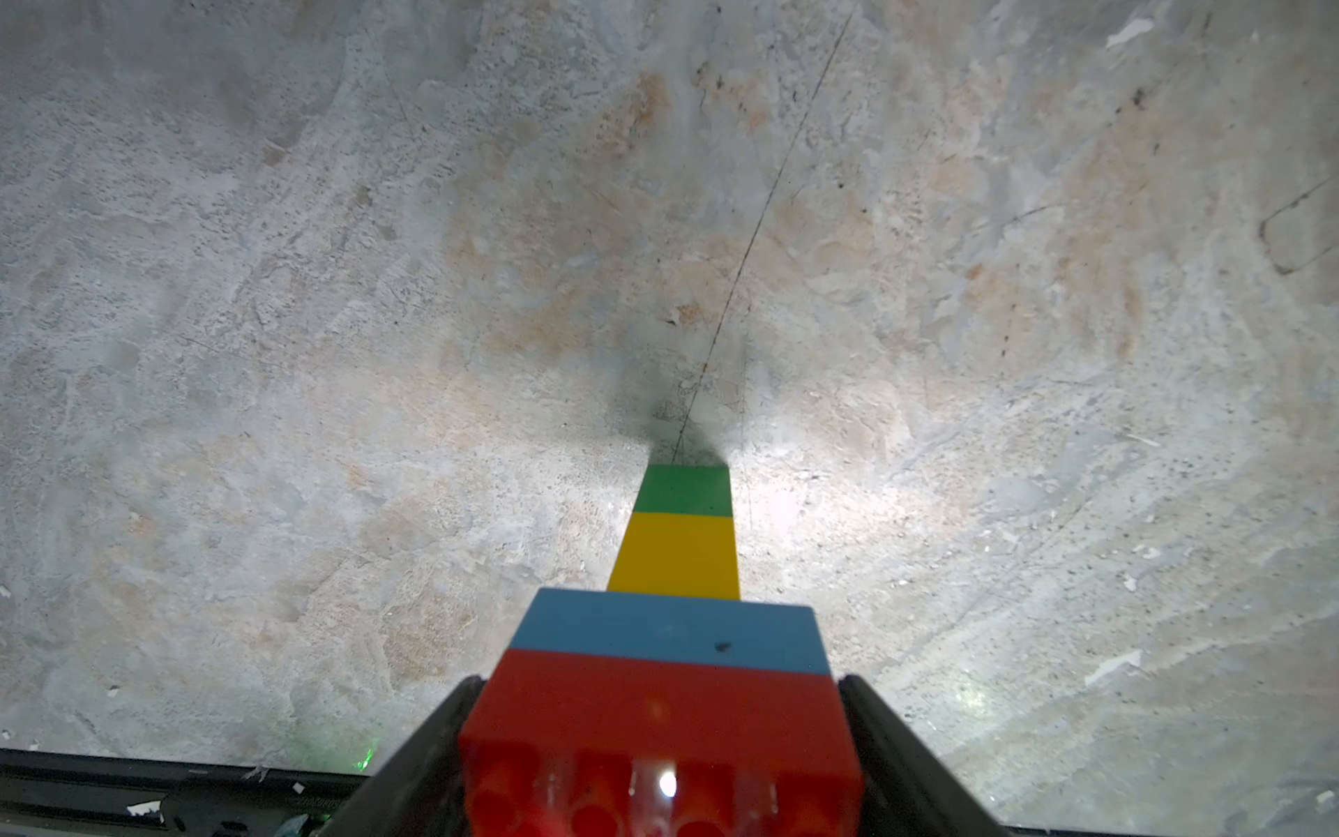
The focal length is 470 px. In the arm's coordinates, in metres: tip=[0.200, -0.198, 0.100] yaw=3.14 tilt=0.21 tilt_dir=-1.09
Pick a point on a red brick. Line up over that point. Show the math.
Red brick: at (657, 716)
Spot straight below the gripper: (662, 693)
Error right in the image ≈ 0.001 m
Error up in the image ≈ 0.012 m, ignoring height (the point only appears below the landing spot because of the viewpoint)
Image right, in the arm's axes = (cos(yaw), sin(yaw)) = (cos(3.14), sin(3.14)) = (-1.000, 0.002)
Image up, in the arm's axes = (-sin(yaw), cos(yaw)) = (-0.002, -1.000)
Move = error right × image right + error up × image up = 0.001 × (-1.000, 0.002) + 0.012 × (-0.002, -1.000) = (-0.001, -0.012) m
Goal = tip + move = (0.200, -0.198) + (-0.001, -0.012) = (0.199, -0.210) m
Distance to move = √((-0.001)² + (-0.012)²) = 0.012 m
Lined up to begin with (within 0.02 m)? 0.012 < 0.02, so yes
